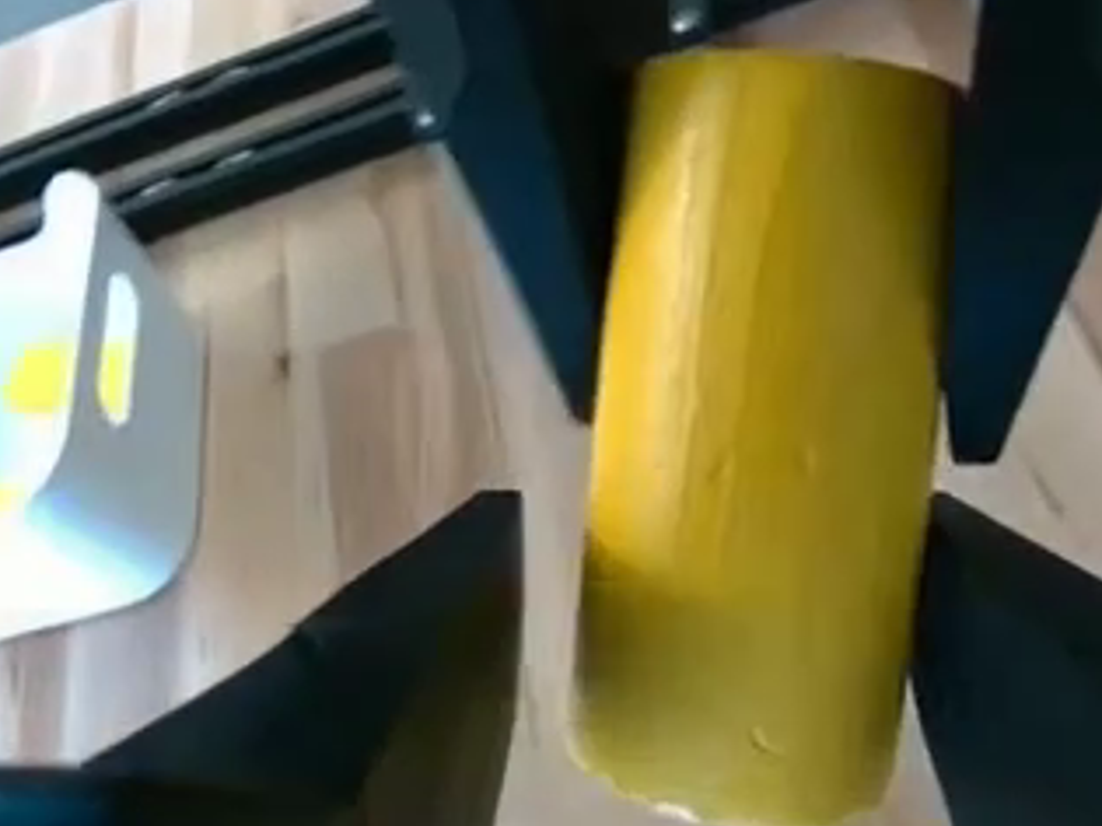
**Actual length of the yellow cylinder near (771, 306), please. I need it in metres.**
0.061 m

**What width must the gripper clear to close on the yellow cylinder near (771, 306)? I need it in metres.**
0.027 m

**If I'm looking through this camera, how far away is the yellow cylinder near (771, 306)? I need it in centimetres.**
8.5 cm

